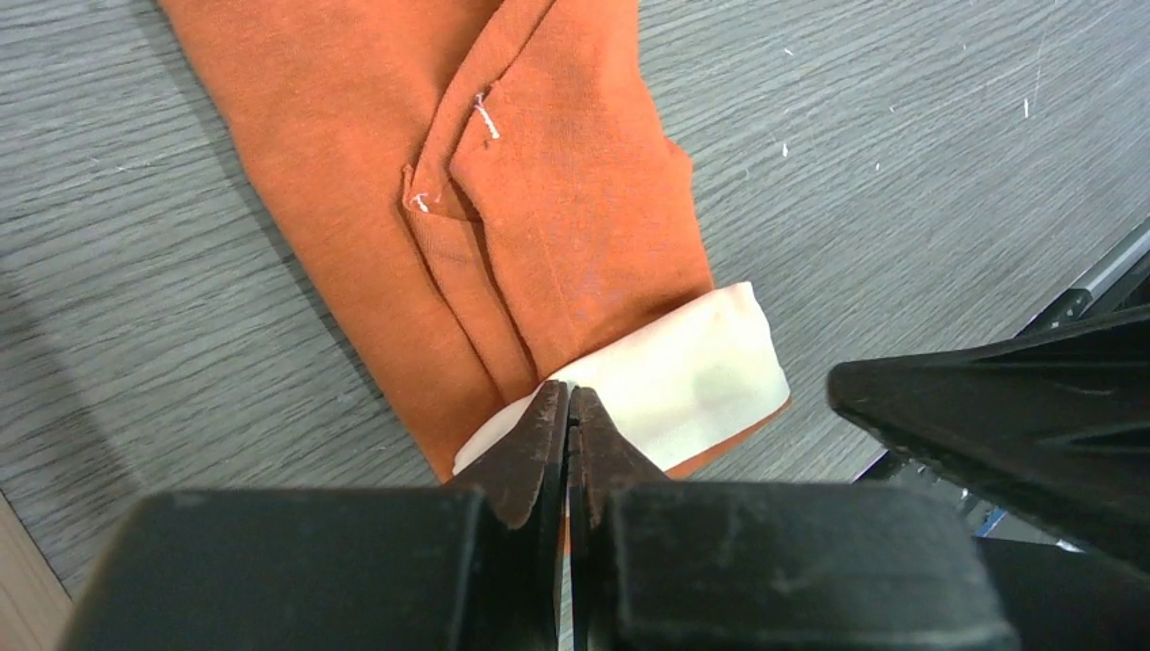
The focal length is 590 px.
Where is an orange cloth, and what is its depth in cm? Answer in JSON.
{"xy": [468, 172], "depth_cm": 13.4}
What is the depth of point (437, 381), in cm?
14.3
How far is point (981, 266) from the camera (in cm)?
25.9
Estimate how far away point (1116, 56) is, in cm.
30.7
